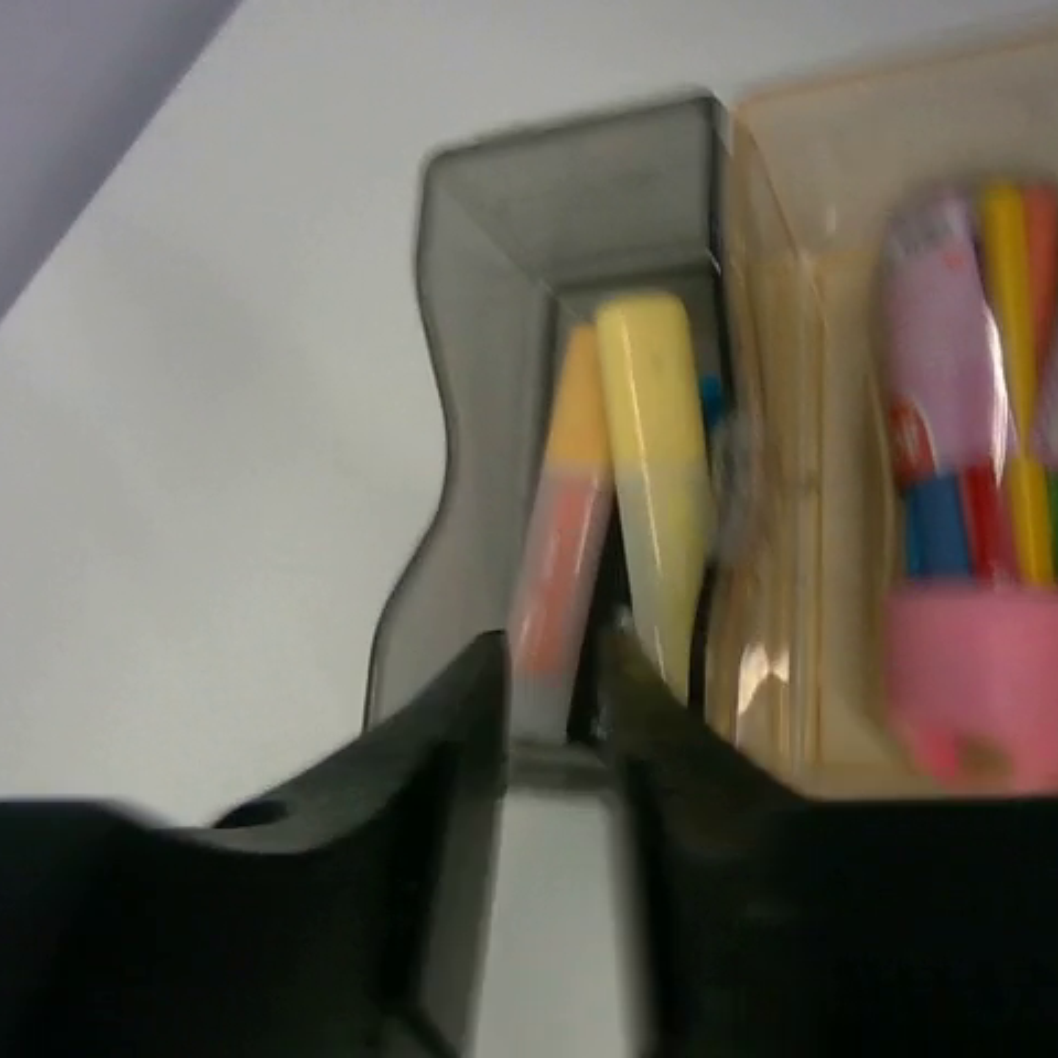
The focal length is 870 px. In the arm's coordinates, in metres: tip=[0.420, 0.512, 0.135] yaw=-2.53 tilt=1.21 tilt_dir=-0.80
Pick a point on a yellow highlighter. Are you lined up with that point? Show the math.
Yellow highlighter: at (1003, 203)
Where the gripper would land if lowered straight down: (701, 704)
Offset right in the picture ≈ 0.086 m
Offset up in the picture ≈ 0.096 m
Picture right, in the arm's axes = (cos(yaw), sin(yaw)) = (cos(-2.53), sin(-2.53)) = (-0.819, -0.574)
Picture up, in the arm's axes = (-sin(yaw), cos(yaw)) = (0.574, -0.819)
Move = offset right × picture right + offset up × picture up = 0.086 × (-0.819, -0.574) + 0.096 × (0.574, -0.819) = (-0.015, -0.128) m
Target = tip + move = (0.420, 0.512) + (-0.015, -0.128) = (0.405, 0.384) m
Length of the move = √((-0.015)² + (-0.128)²) = 0.129 m
Lined up (within 0.02 m)? 0.129 ≥ 0.02, so no
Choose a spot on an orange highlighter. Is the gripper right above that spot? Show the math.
Orange highlighter: at (571, 505)
Where the gripper would land if lowered straight down: (701, 704)
Offset right in the picture ≈ -0.029 m
Offset up in the picture ≈ 0.053 m
Picture right, in the arm's axes = (cos(yaw), sin(yaw)) = (cos(-2.53), sin(-2.53)) = (-0.819, -0.574)
Picture up, in the arm's axes = (-sin(yaw), cos(yaw)) = (0.574, -0.819)
Move = offset right × picture right + offset up × picture up = -0.029 × (-0.819, -0.574) + 0.053 × (0.574, -0.819) = (0.054, -0.027) m
Target = tip + move = (0.420, 0.512) + (0.054, -0.027) = (0.474, 0.485) m
Length of the move = √(0.054² + (-0.027)²) = 0.060 m
Lined up (within 0.02 m)? 0.060 ≥ 0.02, so no
